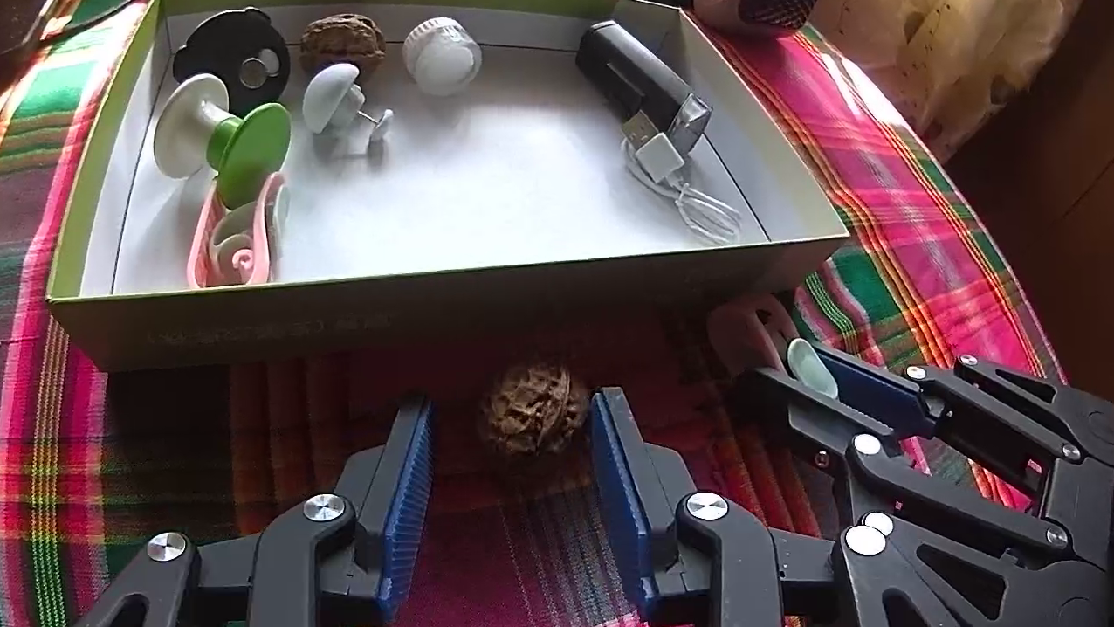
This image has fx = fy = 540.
Query: Suppose the black disc gets packed so it sits right over the walnut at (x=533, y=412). In the photo, does the black disc move right or left?
Result: Right.
Query: Name the side of the black disc where the walnut is, left or right.
Result: Right.
Query: Viewed upside down, would the black disc look higher in the photo than the walnut?
Result: No.
